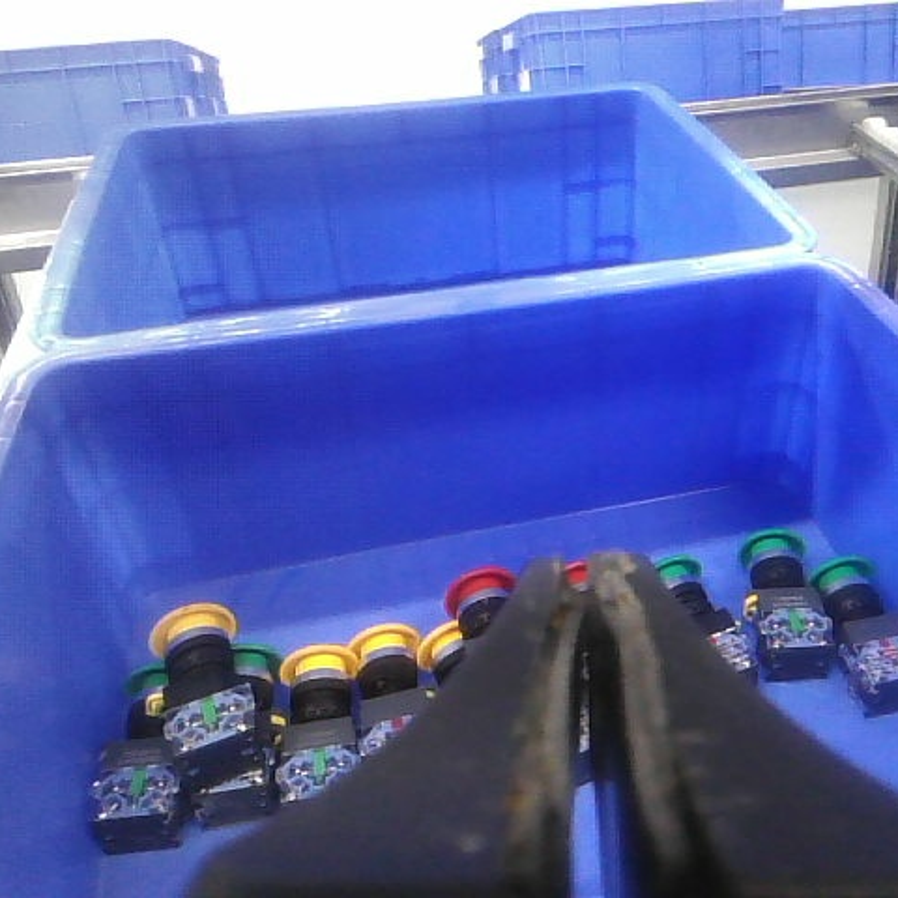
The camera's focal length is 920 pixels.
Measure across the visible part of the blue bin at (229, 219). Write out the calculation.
Physical size: about 43.0 cm
Edge pixels: (59, 244), (740, 161)
Size in the image = sqrt((740 - 59)^2 + (244 - 161)^2) = 686 px
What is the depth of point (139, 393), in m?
0.449
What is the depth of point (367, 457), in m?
0.507
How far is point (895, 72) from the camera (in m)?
1.952
